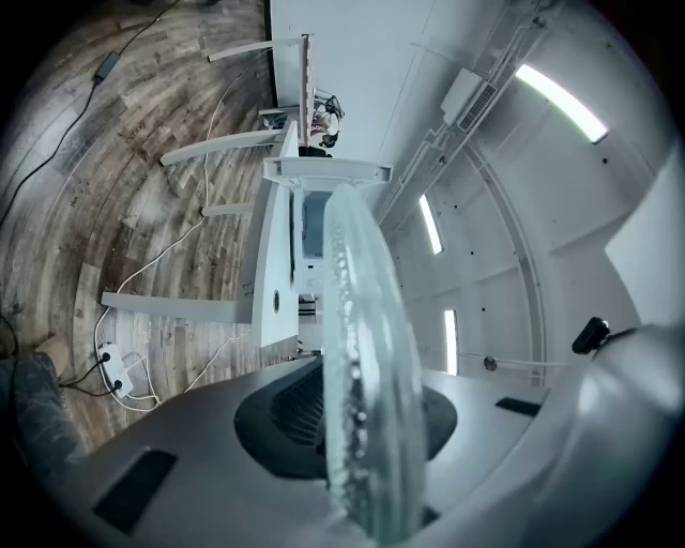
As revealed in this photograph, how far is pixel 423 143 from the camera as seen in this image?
245.7cm

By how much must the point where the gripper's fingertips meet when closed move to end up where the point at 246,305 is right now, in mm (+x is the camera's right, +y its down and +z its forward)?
(-223, 17, 212)

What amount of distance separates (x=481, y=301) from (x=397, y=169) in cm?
331.5

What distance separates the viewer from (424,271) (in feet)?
12.388

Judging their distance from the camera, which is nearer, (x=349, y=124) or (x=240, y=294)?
(x=240, y=294)

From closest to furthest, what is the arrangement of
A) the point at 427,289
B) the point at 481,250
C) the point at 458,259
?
1. the point at 481,250
2. the point at 458,259
3. the point at 427,289

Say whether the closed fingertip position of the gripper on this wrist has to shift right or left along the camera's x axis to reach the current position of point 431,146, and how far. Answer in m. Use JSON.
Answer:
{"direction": "right", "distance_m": 1.649}

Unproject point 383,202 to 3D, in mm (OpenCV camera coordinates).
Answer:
(1137, -2042, 4356)

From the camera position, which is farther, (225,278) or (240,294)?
(225,278)

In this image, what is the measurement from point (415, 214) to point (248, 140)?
4.203 meters

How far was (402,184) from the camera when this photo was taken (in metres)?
3.423

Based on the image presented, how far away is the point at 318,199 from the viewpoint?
0.824 metres

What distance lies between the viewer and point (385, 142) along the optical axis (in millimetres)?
2693

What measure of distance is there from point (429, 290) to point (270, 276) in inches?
155.76

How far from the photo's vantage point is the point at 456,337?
2103 millimetres

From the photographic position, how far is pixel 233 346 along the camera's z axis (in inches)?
51.34

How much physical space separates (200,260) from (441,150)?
390.3cm

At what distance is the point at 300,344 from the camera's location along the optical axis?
4.166 m

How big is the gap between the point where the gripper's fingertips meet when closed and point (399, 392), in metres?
0.049

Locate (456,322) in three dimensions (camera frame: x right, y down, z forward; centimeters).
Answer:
(175.1, 76.6, 217.0)

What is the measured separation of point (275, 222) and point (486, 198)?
3.187 m

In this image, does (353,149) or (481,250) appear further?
(353,149)

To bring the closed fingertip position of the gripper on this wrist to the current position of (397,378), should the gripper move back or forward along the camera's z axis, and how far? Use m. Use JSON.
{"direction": "back", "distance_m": 0.041}

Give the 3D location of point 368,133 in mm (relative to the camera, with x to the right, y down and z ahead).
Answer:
(471, -2698, 2505)

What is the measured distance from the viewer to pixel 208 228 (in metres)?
0.988

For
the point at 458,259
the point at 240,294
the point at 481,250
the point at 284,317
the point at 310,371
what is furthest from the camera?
the point at 458,259

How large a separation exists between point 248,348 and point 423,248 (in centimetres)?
406.8
